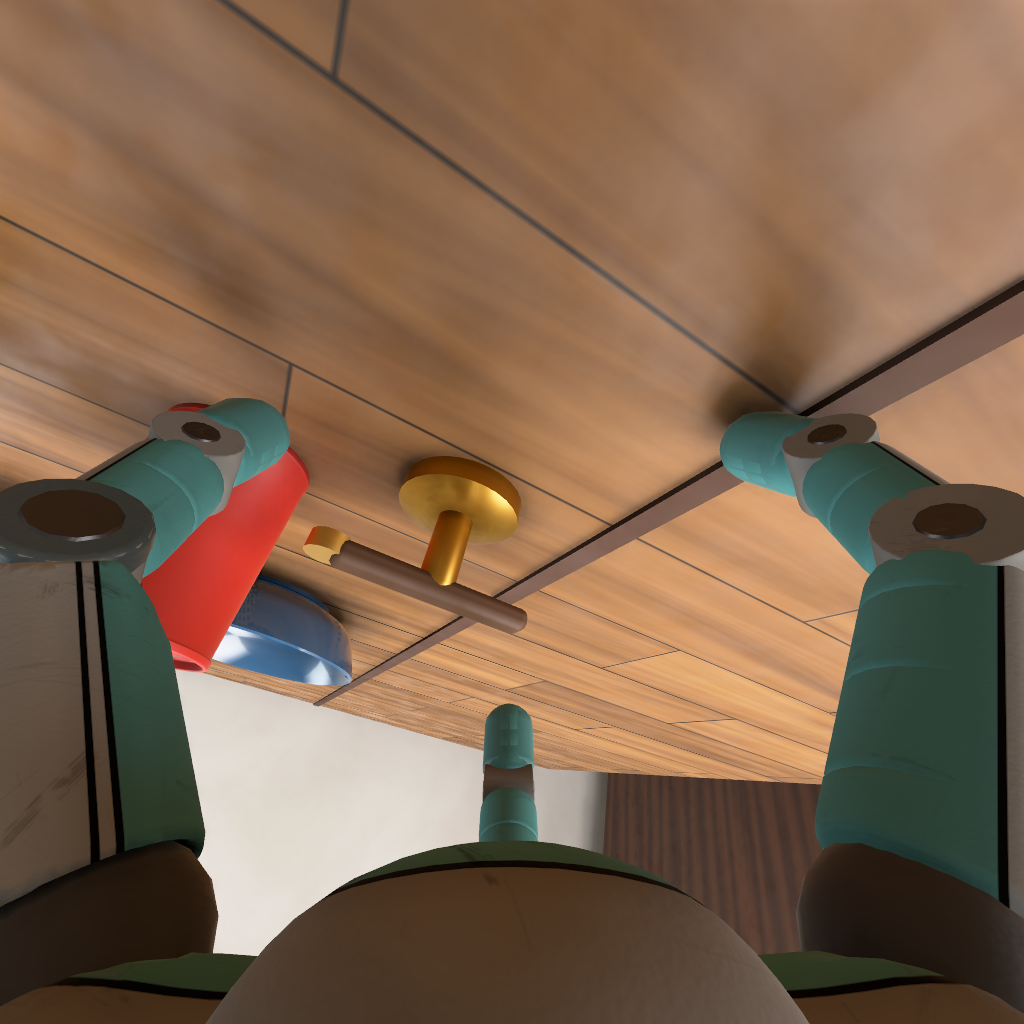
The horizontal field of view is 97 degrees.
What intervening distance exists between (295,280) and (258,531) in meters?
0.106

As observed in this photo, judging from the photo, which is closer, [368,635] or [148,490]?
[148,490]

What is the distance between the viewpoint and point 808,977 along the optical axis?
4.2 centimetres

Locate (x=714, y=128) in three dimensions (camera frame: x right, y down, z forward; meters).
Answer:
(0.040, -0.076, 0.090)

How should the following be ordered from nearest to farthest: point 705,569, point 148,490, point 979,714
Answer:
point 979,714
point 148,490
point 705,569

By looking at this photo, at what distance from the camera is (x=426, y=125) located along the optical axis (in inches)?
3.90

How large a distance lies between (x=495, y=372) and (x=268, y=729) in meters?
1.575

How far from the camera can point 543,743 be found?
2.724 ft

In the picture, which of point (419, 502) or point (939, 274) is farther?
point (419, 502)

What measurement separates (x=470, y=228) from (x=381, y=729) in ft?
5.440

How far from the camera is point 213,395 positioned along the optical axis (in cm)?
18.9

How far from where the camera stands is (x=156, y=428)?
10.5cm

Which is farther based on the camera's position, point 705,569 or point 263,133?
point 705,569

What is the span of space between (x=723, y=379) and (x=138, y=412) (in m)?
0.247

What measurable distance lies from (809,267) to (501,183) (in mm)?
75

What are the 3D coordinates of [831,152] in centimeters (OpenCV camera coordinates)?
(6.3, -7.1, 9.0)

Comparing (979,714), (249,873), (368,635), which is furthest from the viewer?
(249,873)

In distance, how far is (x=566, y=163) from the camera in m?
0.100

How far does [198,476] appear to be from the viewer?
0.102 m

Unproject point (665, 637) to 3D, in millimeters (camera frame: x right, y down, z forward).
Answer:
(105, 86, 310)

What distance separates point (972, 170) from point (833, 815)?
0.120 meters

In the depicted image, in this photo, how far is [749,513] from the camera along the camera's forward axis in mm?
186

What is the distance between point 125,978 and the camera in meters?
0.040
